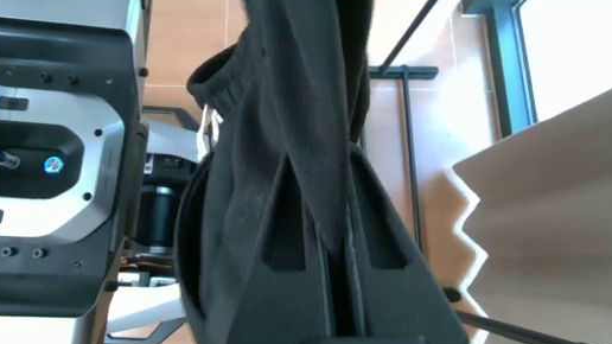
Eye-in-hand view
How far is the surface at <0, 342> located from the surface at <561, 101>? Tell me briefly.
From the surface at <0, 342> to the surface at <561, 101> it is 1.378 m.

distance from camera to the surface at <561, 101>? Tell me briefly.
The distance between the lens and the surface at <561, 101> is 1.168 m.

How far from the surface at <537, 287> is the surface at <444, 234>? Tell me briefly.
Measured point to point, the surface at <444, 234> and the surface at <537, 287> are 0.360 m apart.

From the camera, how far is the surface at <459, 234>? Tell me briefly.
The surface at <459, 234> has a depth from the camera of 1.256 m.

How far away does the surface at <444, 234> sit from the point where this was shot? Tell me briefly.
The z-distance from the camera to the surface at <444, 234> is 1.252 m.

